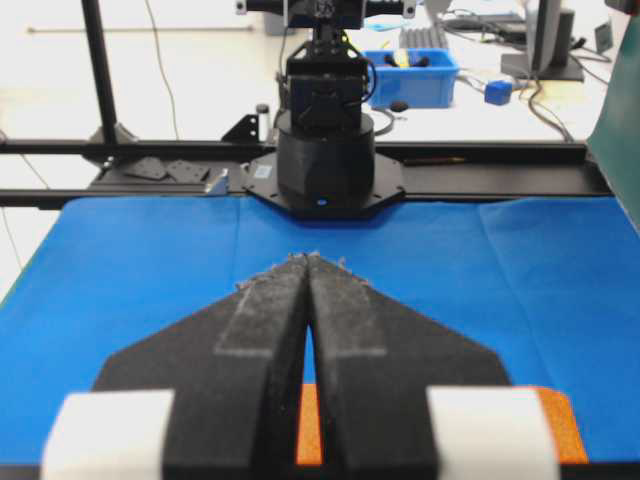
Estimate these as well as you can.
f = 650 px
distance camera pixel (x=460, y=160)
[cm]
91.4 cm.
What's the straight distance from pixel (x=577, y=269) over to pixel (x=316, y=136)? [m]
0.315 m.
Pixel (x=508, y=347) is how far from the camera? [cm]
58.0 cm.
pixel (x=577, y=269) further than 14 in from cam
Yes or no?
Yes.
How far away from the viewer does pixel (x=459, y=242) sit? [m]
0.730 m.
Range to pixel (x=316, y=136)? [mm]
726 mm.
